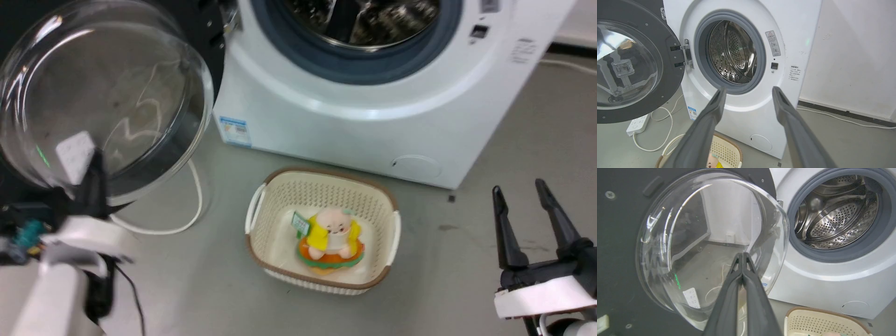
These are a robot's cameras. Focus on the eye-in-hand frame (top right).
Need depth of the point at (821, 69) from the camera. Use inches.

It's 31.1 in away.

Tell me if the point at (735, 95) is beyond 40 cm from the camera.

yes

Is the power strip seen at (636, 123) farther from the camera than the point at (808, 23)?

yes

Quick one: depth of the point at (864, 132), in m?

Approximately 0.708 m.

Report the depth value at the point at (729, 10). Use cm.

38.1 cm.

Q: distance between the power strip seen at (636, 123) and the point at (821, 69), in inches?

51.3 in or so.

